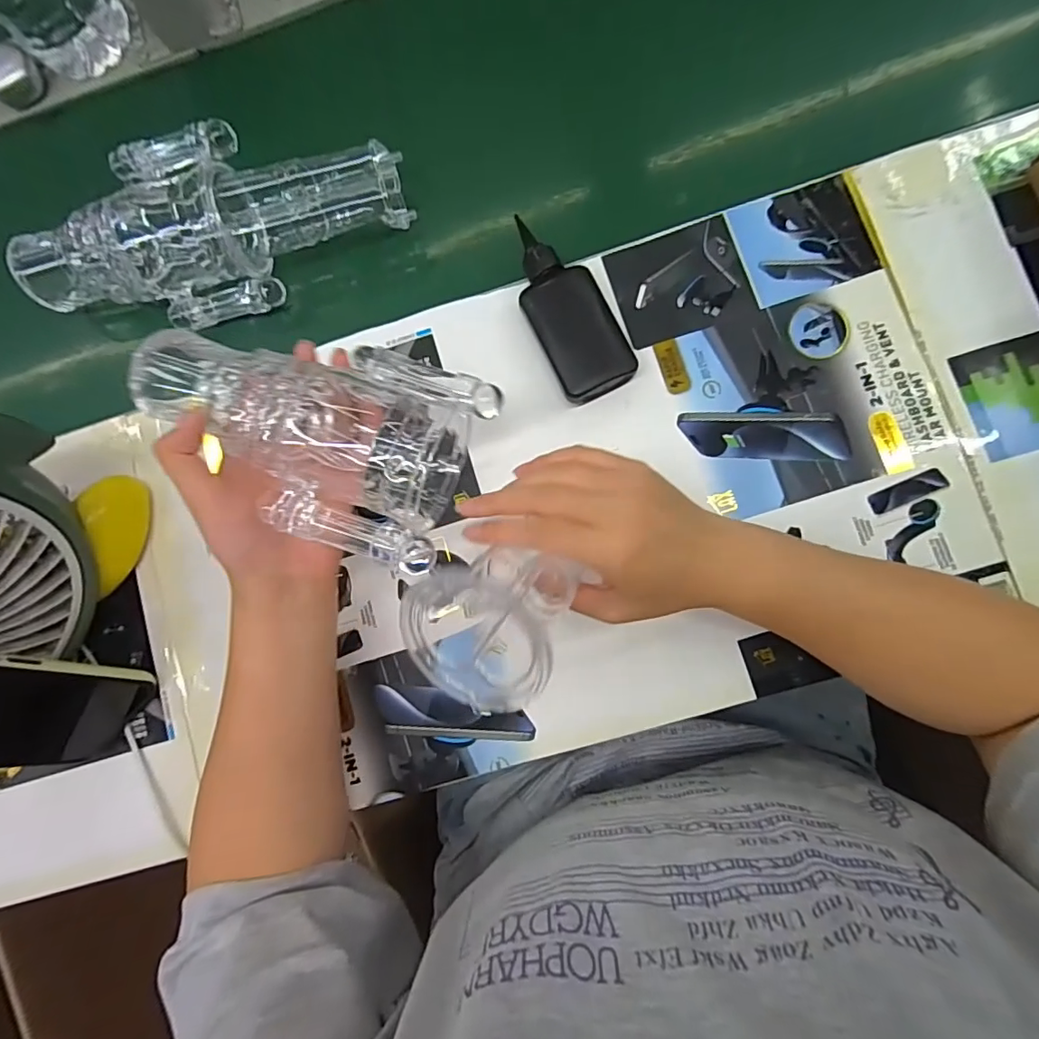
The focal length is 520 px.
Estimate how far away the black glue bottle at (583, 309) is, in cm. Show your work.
Opposite edges: (517, 214), (609, 392)
Physical span ≈ 14.6 cm
Apparent span = √((609 - 517)² + (392 - 214)²) = 200 px
Distance = focal length × physical span / apparent span = 520 × 14.6 / 200 = 38.0 cm
